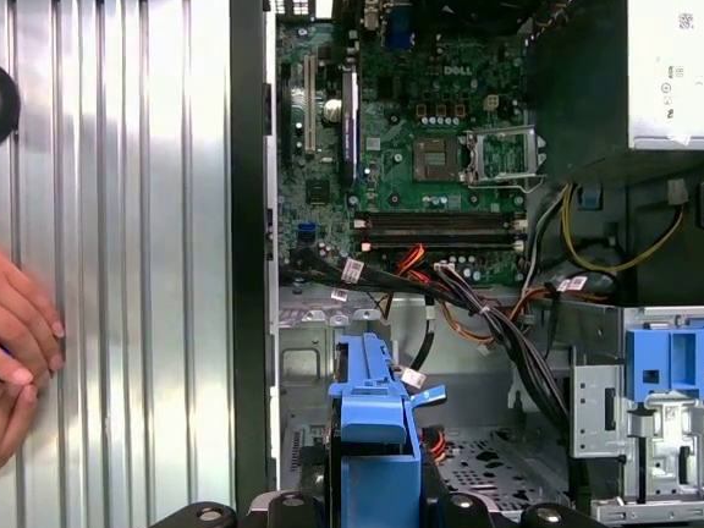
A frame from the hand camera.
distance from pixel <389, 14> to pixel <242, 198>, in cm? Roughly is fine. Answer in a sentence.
The real-world distance between pixel <389, 14> and pixel <242, 198> is approximately 25 centimeters.
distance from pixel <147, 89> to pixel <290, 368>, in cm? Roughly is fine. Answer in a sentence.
The real-world distance between pixel <147, 89> and pixel <290, 368> is approximately 30 centimeters.
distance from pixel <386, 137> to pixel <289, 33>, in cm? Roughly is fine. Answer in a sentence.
The real-world distance between pixel <386, 137> and pixel <289, 33> is approximately 13 centimeters.
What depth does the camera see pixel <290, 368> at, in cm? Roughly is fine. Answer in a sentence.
Pixel <290, 368> has a depth from the camera of 45 centimeters.
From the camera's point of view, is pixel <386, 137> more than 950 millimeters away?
Nope.
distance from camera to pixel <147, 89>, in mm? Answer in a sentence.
The estimated depth of pixel <147, 89> from the camera is 453 millimeters.
